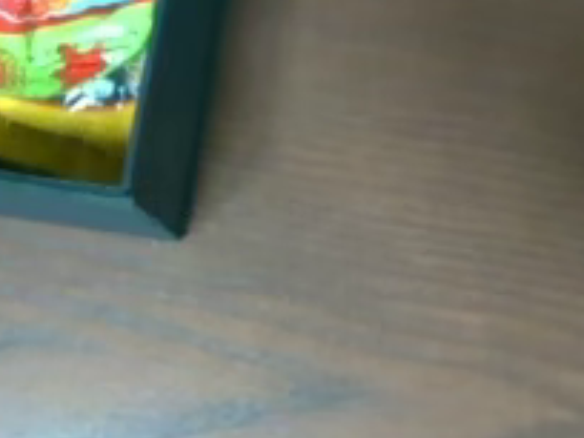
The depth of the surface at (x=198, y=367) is 12.8 inches.
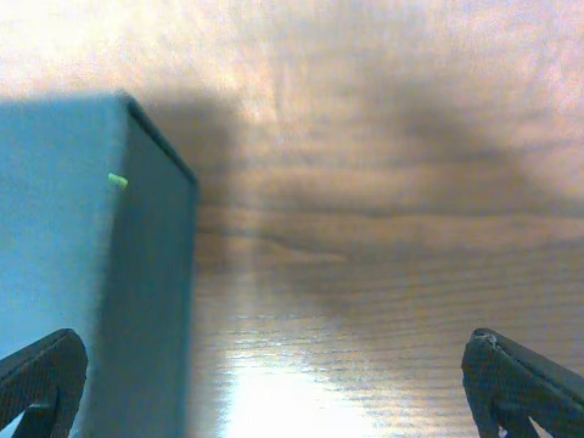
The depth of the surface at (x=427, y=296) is 7.2 inches.
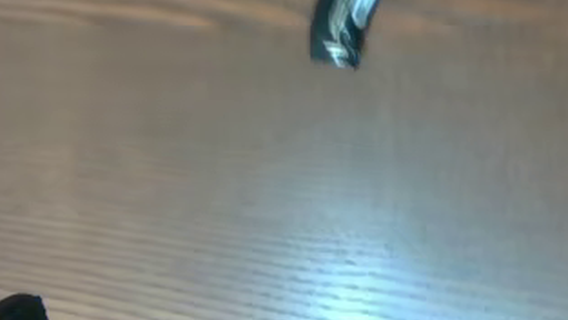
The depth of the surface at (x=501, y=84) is 11.6 inches.
